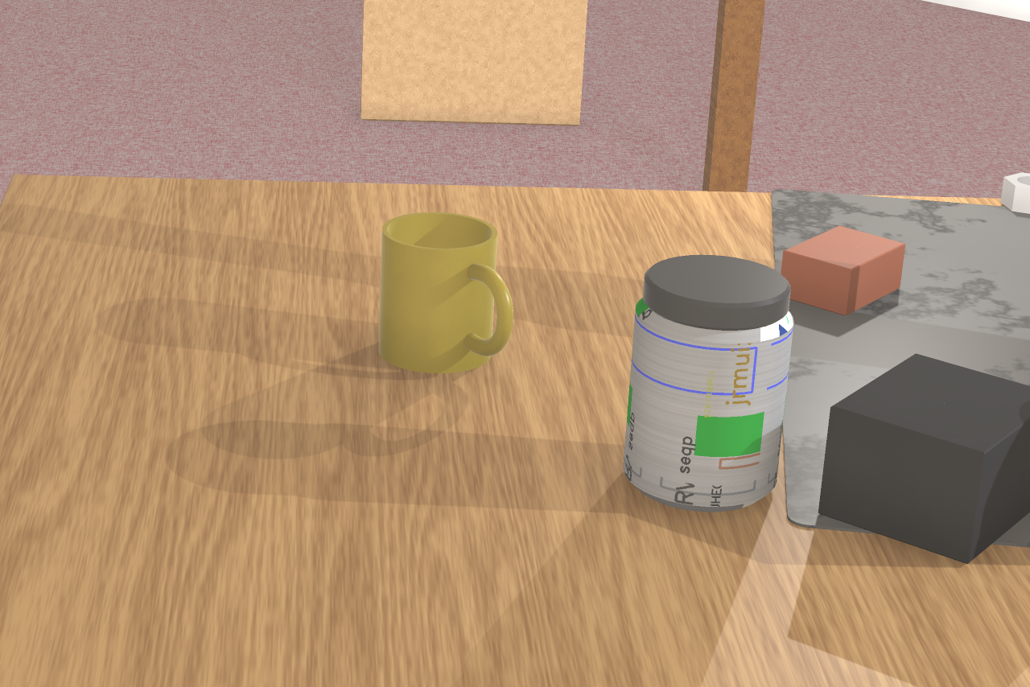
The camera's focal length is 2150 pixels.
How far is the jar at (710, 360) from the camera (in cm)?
114.2
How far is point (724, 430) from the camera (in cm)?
111.1
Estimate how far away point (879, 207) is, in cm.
163.0
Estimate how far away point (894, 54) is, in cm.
472.4
